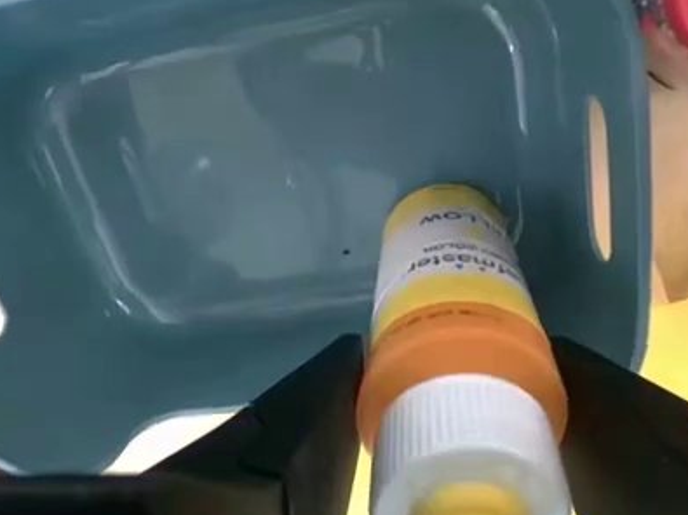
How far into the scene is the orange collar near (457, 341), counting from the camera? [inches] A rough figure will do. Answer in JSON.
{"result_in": 3}
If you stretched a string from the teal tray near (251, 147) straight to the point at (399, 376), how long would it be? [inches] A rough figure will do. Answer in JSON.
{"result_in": 4}
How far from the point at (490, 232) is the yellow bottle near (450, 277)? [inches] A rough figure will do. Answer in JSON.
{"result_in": 1}
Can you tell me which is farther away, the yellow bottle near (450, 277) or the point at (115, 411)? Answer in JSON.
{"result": "point at (115, 411)"}
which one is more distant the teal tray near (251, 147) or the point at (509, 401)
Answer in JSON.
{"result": "teal tray near (251, 147)"}
